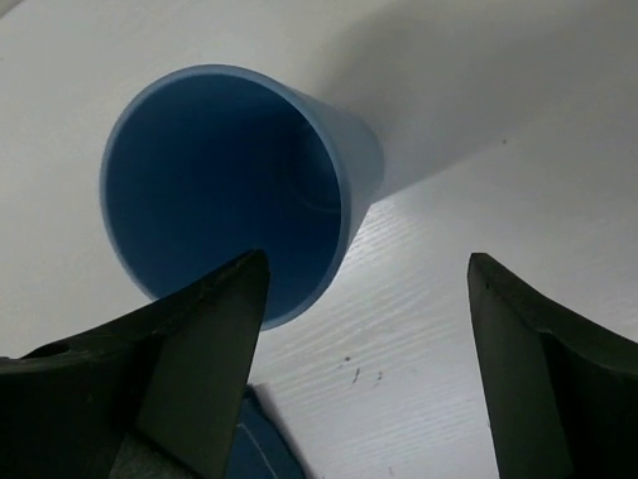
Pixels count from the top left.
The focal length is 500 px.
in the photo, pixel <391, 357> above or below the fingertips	below
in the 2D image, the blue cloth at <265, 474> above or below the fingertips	below
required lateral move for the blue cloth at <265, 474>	left
